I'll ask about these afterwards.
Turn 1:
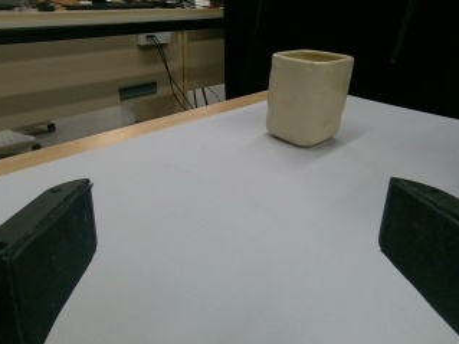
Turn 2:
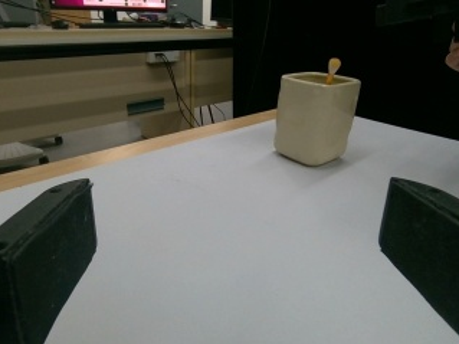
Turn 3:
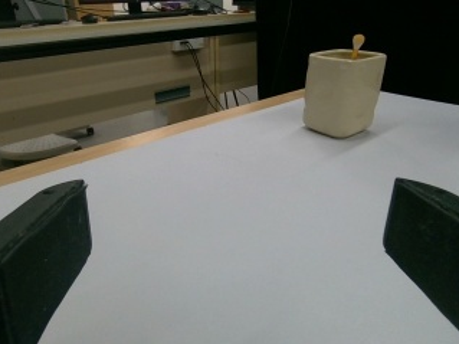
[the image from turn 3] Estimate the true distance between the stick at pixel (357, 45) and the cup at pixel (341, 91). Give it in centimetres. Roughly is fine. 6
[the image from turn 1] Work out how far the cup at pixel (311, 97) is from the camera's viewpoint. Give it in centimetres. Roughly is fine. 37
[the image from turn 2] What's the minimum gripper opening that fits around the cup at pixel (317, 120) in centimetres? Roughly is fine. 10
